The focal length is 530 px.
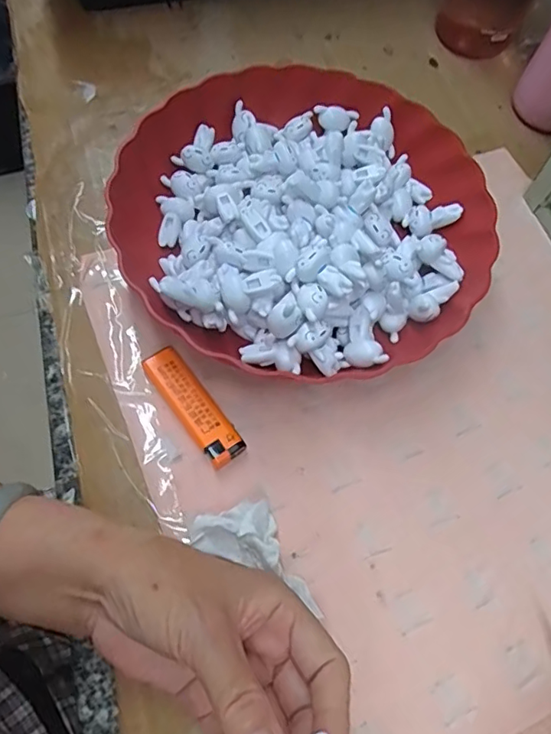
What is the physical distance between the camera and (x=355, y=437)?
1.072ft

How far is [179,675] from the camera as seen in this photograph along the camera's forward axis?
0.246 meters

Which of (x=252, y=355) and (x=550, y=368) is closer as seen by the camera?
(x=252, y=355)

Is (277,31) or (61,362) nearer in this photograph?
(61,362)

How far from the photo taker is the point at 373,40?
1.625ft

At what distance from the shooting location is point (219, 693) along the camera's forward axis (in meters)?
0.207

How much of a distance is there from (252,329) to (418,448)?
0.128 metres

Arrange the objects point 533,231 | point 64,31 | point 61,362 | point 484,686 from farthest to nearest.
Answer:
point 64,31
point 533,231
point 61,362
point 484,686

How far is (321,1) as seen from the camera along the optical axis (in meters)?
0.519

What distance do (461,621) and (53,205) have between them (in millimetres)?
382

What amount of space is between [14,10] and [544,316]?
0.512 meters

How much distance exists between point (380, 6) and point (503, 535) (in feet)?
1.638

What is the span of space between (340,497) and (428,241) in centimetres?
17.3

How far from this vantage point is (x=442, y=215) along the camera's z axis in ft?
1.242

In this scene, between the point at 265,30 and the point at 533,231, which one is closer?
the point at 533,231

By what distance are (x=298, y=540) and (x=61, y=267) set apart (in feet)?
0.781

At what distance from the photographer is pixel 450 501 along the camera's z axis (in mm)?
317

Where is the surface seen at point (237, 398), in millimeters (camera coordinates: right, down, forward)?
(-24, 20, 331)

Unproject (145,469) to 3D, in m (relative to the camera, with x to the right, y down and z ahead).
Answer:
(-0.075, 0.060, 0.307)

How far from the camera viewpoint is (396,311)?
13.54 inches

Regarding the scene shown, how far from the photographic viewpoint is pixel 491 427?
0.339 m

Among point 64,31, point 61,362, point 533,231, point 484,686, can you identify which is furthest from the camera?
point 64,31

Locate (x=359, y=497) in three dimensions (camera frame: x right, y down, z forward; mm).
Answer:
(49, 77, 312)
